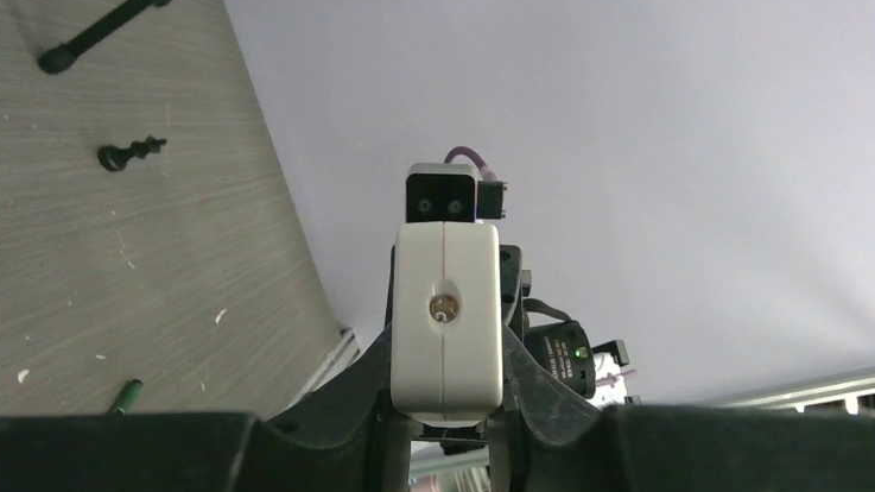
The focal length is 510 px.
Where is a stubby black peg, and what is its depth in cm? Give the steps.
Pixel: (112, 156)
Opposite edges: (100, 161), (160, 148)
Apparent size = sqrt((160 - 100)^2 + (161 - 148)^2) = 61 px
Actual size ≈ 5.8 cm
Distance from the camera = focal length * actual size / apparent size = 510 * 5.8 / 61 = 48.5 cm
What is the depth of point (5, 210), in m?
0.380
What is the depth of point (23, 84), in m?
0.420
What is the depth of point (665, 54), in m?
0.777
